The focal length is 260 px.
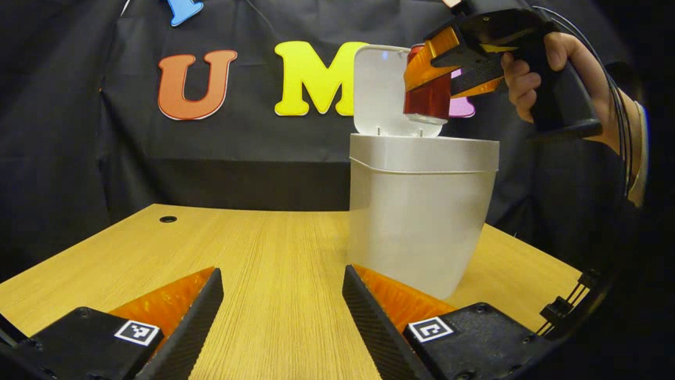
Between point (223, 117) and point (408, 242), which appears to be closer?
point (408, 242)

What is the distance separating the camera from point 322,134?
750 mm

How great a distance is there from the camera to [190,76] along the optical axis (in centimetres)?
63.4

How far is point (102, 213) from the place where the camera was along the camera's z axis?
61.6cm

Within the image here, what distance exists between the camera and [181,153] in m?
0.663

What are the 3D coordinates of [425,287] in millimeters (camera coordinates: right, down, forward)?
(134, 159, 326)

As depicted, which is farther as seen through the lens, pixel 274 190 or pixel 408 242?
pixel 274 190

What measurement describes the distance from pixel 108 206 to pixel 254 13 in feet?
3.203

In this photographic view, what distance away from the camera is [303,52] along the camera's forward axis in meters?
0.692

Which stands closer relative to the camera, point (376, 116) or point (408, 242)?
point (408, 242)

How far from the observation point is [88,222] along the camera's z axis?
21.69 inches

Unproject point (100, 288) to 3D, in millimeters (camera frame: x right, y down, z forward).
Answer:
(-359, 198, 234)

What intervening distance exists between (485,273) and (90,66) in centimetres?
136.5

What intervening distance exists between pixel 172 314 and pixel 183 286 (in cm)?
2.7

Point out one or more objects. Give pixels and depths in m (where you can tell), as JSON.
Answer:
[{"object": "pop can", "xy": [427, 101]}, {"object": "desktop garbage bin", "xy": [419, 213], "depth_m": 0.284}, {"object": "bench", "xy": [272, 256], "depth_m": 0.475}]

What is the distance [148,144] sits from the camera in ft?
2.081

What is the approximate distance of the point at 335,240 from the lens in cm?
58.2

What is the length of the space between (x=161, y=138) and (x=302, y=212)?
0.534m
